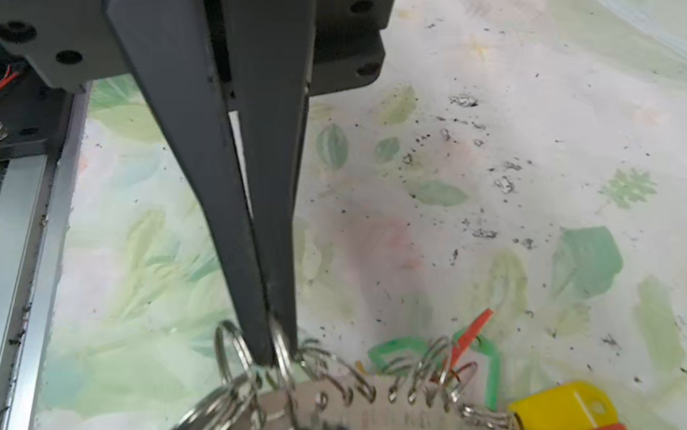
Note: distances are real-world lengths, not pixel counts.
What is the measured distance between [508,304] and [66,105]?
282 millimetres

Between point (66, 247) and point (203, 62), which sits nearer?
point (203, 62)

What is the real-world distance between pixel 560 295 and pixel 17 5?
250mm

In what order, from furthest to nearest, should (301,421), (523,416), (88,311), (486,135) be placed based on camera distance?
1. (486,135)
2. (88,311)
3. (523,416)
4. (301,421)

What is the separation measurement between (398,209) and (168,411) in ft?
0.474

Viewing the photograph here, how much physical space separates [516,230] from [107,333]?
0.682 ft

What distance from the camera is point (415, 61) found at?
38.1 cm

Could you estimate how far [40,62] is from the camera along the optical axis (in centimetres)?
13.2

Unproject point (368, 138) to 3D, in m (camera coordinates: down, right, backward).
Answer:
(-0.045, 0.014, -0.333)

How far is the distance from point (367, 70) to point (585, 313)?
0.542 feet

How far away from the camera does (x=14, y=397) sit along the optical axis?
0.783 feet

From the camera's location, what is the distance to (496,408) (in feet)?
0.788

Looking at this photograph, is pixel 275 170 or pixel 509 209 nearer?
pixel 275 170

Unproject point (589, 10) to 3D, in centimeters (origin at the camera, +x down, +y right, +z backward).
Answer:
(-15.3, 19.5, -42.8)

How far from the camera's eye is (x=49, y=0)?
0.357ft

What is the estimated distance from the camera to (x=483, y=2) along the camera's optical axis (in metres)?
0.431

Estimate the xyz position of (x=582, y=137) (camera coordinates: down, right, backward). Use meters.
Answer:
(-0.046, 0.146, -0.340)

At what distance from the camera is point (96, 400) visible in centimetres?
23.6

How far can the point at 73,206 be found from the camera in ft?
0.973

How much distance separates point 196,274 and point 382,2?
0.559ft

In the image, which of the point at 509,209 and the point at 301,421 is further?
the point at 509,209

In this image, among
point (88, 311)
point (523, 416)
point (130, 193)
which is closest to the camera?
point (523, 416)

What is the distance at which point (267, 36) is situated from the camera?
11.5cm
